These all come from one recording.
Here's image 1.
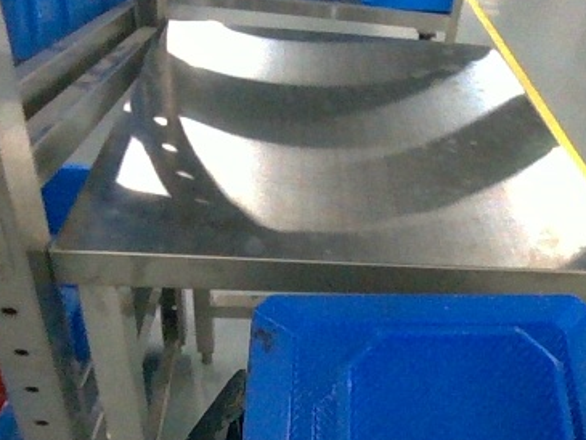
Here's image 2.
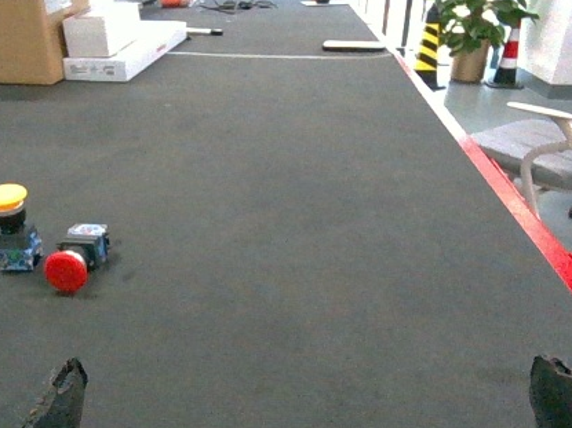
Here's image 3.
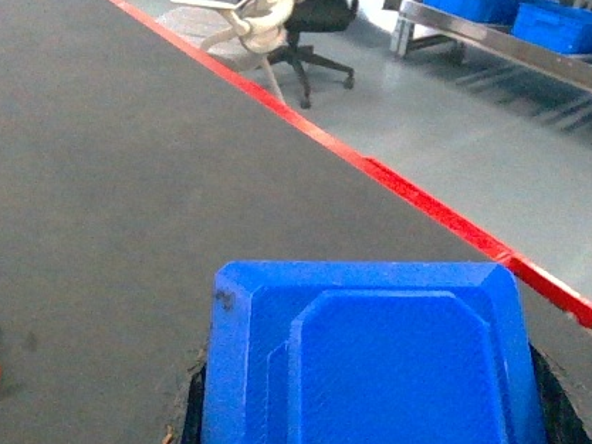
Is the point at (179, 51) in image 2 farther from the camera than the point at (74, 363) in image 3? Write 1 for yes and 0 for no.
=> 1
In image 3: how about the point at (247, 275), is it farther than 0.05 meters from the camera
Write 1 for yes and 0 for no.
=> 1
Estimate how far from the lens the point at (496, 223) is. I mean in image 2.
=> approx. 0.660 meters
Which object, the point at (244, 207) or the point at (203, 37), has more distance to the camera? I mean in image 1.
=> the point at (203, 37)
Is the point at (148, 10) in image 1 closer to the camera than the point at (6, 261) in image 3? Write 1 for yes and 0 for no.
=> 0
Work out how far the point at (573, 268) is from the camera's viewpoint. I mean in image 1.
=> approx. 0.580 meters
